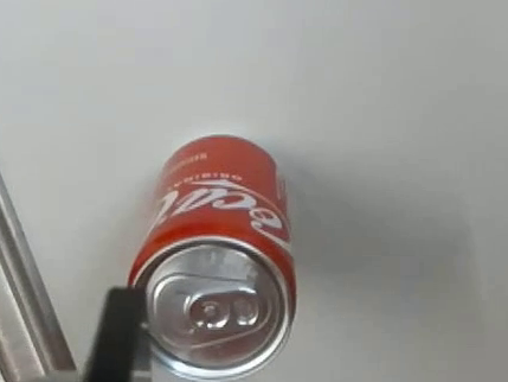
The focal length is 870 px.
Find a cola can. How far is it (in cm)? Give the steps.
Pixel: (218, 203)
Endpoints: (130, 267), (291, 250)
Size in the image = sqrt((291 - 130)^2 + (267 - 250)^2) = 162 px
True size: about 5.2 cm
Distance from the camera = focal length * true size / size in the image = 870 * 5.2 / 162 = 27.9 cm
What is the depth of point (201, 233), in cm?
26.9
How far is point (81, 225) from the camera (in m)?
0.386
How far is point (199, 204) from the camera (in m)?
0.289
